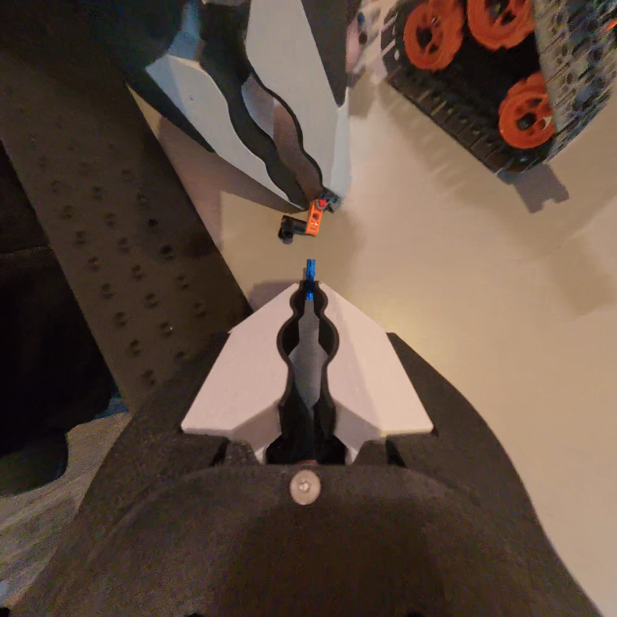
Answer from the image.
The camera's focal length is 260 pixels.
What's the depth of the short blue plastic pin at (310,272) in this frame? Roughly is fine.
Answer: 15 cm
Depth check: which is nearer the camera, the surface at (39,562) or the surface at (149,368)?
Answer: the surface at (149,368)
how far between the surface at (15,48) and the short blue plastic pin at (310,272)
Roughly is fine.
Answer: 28 cm
Compare the depth of the surface at (31,384) and the surface at (38,145). Which is farther?
Answer: the surface at (31,384)
The surface at (31,384) is how far from the surface at (568,196)? Roughly is fine.
Answer: 44 cm
For my depth test, please say which of the surface at (15,48) and the surface at (568,196) is the farther object.
Answer: the surface at (15,48)
What's the camera depth reading for the surface at (16,394)? Roughly is fine.
Answer: 22 cm
